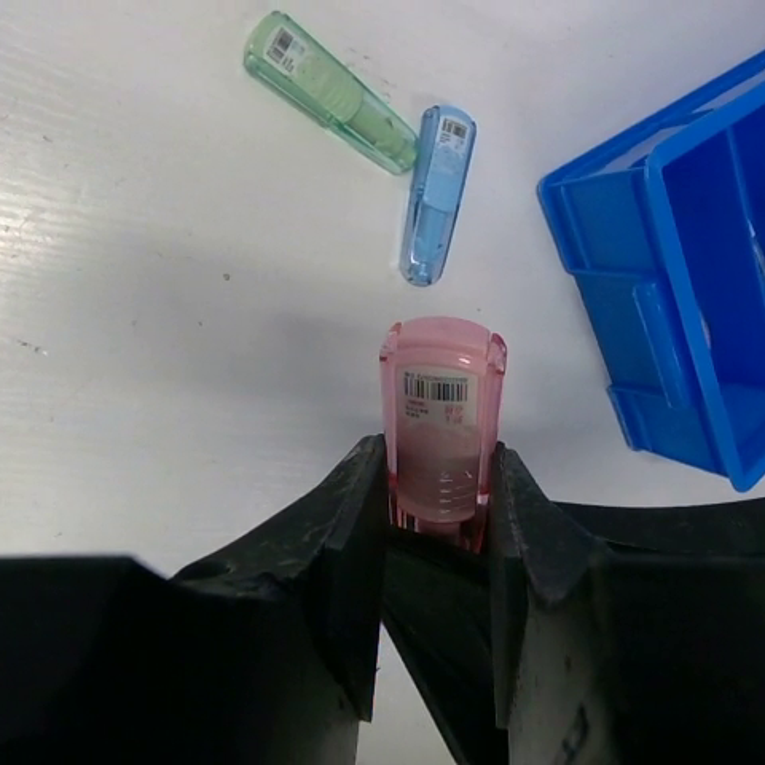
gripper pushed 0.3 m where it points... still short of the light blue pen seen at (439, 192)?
no

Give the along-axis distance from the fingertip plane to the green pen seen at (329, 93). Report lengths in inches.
7.2 in

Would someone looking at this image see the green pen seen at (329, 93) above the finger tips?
yes

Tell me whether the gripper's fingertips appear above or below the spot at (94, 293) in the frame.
below

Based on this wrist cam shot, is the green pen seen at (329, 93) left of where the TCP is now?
yes

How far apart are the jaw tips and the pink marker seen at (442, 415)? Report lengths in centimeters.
1.9 cm

